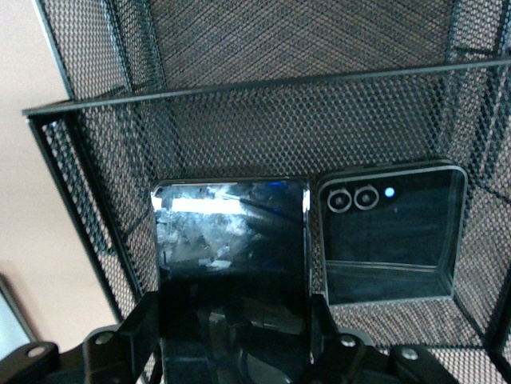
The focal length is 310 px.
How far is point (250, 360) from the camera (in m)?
0.147
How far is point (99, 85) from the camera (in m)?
0.177
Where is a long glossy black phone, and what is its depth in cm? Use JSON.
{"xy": [231, 240], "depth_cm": 14.1}
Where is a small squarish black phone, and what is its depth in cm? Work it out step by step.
Pixel: (391, 235)
Endpoints: (322, 238), (460, 228)
Size in pixels = √((460 - 322)² + (238 - 228)²) = 138 px
True size ≈ 7.0 cm
Distance from the camera = focal length × true size / size in pixels = 310 × 7.0 / 138 = 15.7 cm
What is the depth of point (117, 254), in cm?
18.3
